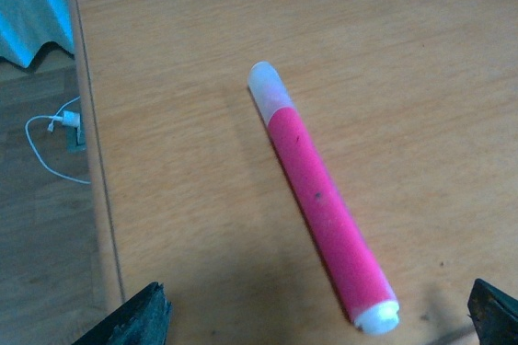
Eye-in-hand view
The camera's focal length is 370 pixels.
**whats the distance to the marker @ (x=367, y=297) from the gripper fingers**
0.018 m

